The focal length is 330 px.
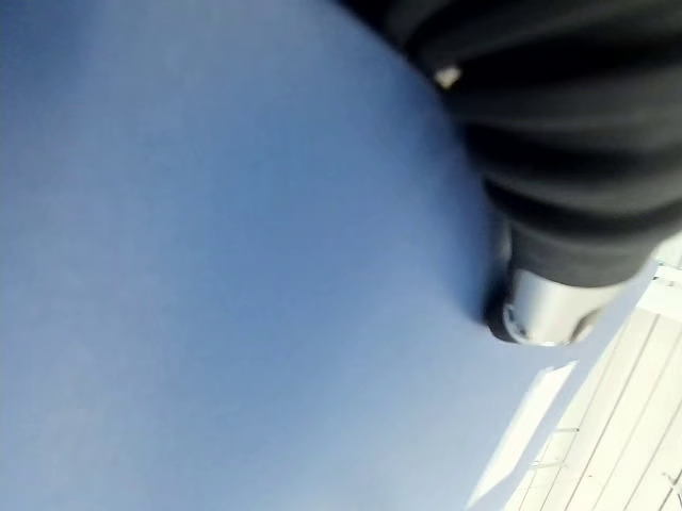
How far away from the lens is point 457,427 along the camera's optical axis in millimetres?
120

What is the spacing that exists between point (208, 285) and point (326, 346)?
3.0 centimetres

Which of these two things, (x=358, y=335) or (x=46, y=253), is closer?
(x=46, y=253)

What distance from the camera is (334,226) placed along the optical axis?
66 mm

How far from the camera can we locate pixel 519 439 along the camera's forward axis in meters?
0.154

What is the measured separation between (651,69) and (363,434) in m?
0.095

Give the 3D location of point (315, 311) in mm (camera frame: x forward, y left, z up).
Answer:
(70, 7, -8)

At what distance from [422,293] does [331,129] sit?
46mm

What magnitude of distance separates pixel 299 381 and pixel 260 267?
29 mm

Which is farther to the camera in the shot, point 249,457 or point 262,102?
point 249,457

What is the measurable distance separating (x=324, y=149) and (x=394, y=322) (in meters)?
0.045

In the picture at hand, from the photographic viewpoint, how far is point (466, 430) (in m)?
0.125

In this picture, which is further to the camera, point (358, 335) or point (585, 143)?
point (358, 335)

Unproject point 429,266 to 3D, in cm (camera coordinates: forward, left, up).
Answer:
(8.3, -2.0, 0.2)

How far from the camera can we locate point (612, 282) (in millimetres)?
78

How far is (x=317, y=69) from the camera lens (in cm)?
5.4

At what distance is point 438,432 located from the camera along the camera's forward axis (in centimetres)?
11.5

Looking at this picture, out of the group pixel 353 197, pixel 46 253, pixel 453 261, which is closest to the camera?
pixel 46 253

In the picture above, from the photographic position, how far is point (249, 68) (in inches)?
1.94

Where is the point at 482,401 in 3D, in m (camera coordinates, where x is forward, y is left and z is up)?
(0.122, -0.049, -0.046)

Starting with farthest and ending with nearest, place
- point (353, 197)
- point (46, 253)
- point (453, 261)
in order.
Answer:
point (453, 261) > point (353, 197) > point (46, 253)

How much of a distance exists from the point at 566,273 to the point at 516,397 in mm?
79

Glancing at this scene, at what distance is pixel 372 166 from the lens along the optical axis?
0.215 feet
